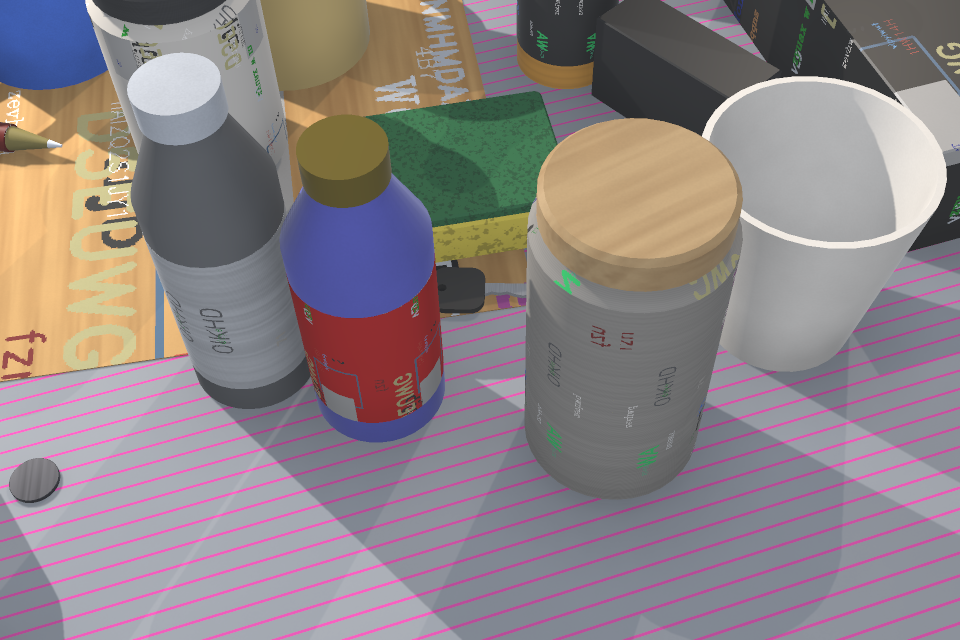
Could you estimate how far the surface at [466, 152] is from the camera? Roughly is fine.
approximately 530 millimetres
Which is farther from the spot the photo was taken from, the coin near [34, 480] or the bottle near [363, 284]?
the coin
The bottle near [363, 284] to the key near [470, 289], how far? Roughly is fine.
approximately 126 millimetres
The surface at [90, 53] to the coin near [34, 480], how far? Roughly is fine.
approximately 243 millimetres
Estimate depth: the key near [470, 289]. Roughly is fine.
approximately 517 millimetres
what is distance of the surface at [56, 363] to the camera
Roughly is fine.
approximately 502 millimetres
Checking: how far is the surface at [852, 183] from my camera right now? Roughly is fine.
approximately 482 millimetres
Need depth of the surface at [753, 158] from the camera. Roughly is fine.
approximately 482 millimetres
